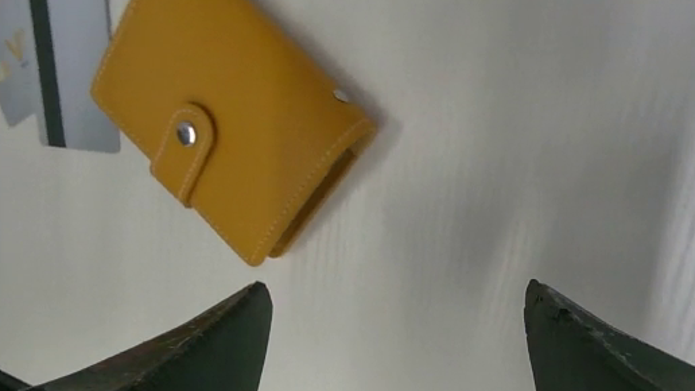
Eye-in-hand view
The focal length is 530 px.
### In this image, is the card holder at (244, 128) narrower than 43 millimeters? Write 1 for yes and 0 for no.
0

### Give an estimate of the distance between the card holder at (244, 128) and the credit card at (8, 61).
approximately 158 millimeters

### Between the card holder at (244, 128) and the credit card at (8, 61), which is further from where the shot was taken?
the credit card

